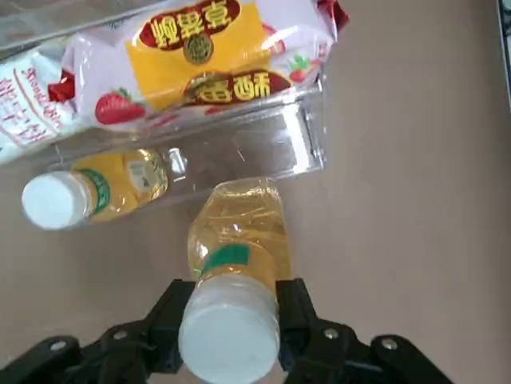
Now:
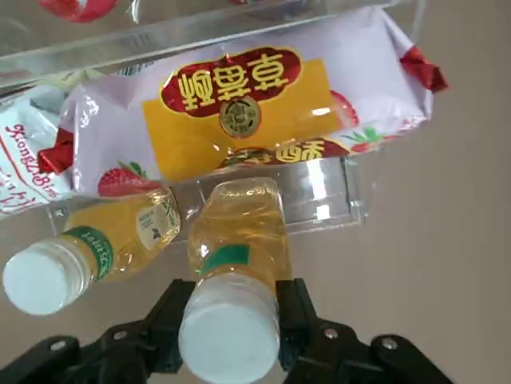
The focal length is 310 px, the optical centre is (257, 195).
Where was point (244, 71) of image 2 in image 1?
[199, 15]
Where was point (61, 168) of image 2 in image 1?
[65, 98]
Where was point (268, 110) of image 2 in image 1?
[218, 43]
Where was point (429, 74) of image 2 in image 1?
[331, 7]
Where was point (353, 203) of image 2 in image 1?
[316, 153]
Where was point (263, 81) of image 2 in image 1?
[213, 21]
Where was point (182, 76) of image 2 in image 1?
[154, 21]
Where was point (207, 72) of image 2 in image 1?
[172, 17]
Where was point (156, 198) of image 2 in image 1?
[144, 155]
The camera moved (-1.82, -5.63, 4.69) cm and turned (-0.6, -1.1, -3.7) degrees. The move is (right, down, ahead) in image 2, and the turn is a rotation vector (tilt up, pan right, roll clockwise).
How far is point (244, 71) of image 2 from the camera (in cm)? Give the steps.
In image 1: (199, 15)
Lens distortion: small
Corrected for the turn = (199, 15) rotated by (0.6, 1.1, 3.7) degrees = (217, 8)
Parallax in y = 8 - 71 = -63 px
Pixels from centre = 8 - 195 = -187 px
Depth = (focal length × move down - pixels from centre × move ahead) / parallax = (310 × (-5.63) - (-187) × 4.69) / (-63) = (-1745.3 - (-877.03)) / (-63) = -868.27 / (-63) = 13.8 cm
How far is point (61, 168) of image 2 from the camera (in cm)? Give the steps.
In image 1: (65, 98)
Lens distortion: small
Corrected for the turn = (65, 98) rotated by (0.6, 1.1, 3.7) degrees = (79, 84)
Parallax in y = 84 - 168 = -84 px
Pixels from centre = 84 - 195 = -111 px
Depth = (focal length × move down - pixels from centre × move ahead) / parallax = (310 × (-5.63) - (-111) × 4.69) / (-84) = (-1745.3 - (-520.59)) / (-84) = -1224.71 / (-84) = 14.6 cm
